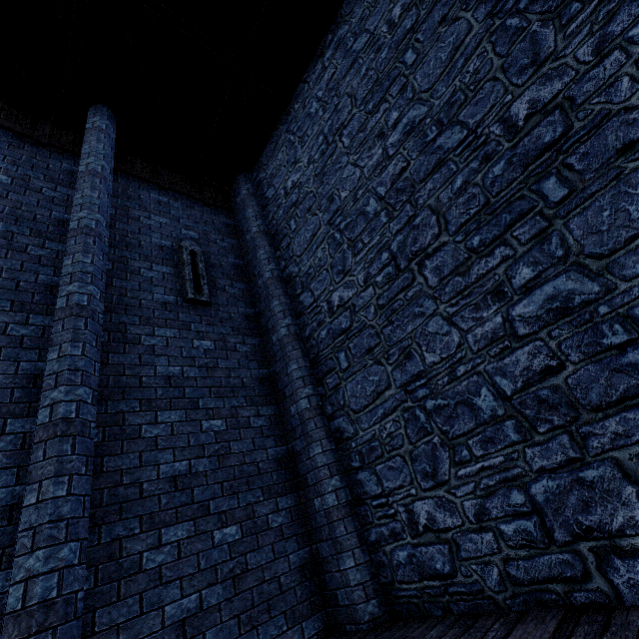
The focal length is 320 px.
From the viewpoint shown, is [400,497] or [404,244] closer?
[400,497]

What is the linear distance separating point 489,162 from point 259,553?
590cm

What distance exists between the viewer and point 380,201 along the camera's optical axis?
5.16 meters

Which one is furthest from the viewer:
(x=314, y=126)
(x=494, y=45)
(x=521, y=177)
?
(x=314, y=126)

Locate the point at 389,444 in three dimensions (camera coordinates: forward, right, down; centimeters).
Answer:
(443, 98, 174)

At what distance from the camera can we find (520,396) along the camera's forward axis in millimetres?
3307

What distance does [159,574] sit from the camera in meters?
3.65

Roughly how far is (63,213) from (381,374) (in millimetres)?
6188

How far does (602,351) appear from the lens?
2867 mm

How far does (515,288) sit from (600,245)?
0.78 meters

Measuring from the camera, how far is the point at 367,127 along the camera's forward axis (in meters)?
5.62

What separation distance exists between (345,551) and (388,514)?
2.65ft

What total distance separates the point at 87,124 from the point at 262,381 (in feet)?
20.5

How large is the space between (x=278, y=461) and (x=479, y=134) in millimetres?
5592

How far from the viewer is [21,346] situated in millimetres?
4148

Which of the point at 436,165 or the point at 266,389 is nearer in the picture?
the point at 436,165

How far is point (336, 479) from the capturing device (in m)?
4.85

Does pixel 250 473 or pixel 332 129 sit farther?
pixel 332 129

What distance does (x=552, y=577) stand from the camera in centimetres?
293

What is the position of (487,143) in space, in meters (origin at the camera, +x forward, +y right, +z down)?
(3.93, 2.07, -2.17)

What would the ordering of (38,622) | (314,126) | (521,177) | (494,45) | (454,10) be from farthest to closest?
(314,126) → (454,10) → (494,45) → (521,177) → (38,622)

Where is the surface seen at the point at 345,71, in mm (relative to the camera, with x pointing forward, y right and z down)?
(6324, 524, -4911)

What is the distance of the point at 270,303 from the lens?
6.75m
